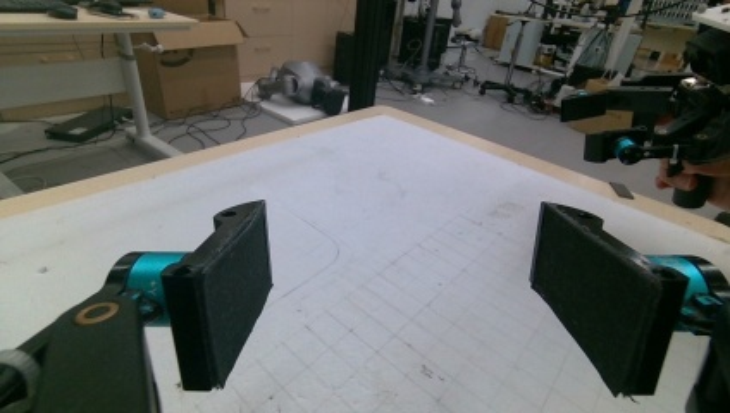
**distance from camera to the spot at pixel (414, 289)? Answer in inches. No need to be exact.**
Around 12 in.

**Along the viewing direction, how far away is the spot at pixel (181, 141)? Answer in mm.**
Around 1975 mm.

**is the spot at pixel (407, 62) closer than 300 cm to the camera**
No.

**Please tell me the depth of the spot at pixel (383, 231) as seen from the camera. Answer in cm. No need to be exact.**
Around 36 cm.

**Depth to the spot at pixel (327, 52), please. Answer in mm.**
Around 3243 mm.

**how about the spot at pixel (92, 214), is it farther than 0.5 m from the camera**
No.

